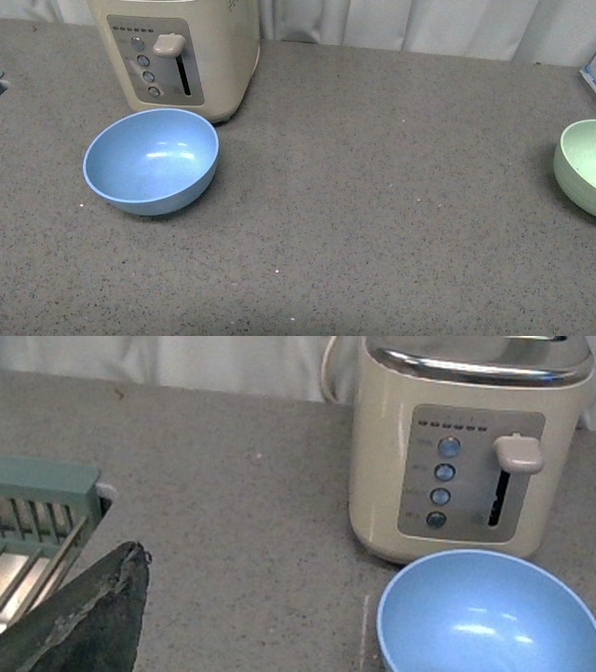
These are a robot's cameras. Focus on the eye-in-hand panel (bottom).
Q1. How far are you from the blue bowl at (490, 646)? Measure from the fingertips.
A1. 366 mm

